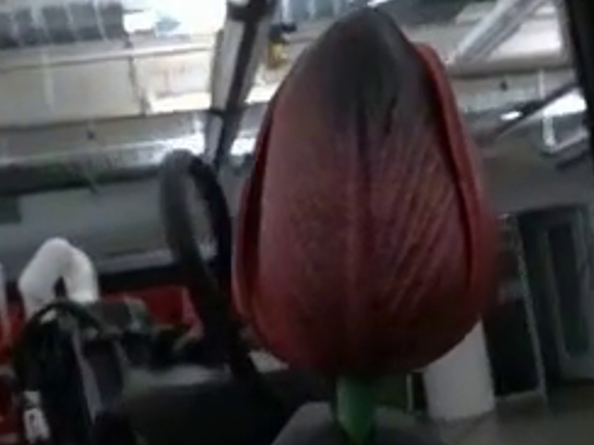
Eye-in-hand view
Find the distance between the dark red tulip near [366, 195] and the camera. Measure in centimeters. Estimated at 9.7 cm.
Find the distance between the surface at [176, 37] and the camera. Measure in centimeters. Roughly 377.4 cm.
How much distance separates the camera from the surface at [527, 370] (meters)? Close to 5.615 m.
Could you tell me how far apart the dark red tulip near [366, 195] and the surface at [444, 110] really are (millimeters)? Somewhere around 14 mm.
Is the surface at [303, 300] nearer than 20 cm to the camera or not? yes
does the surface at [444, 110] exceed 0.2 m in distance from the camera no
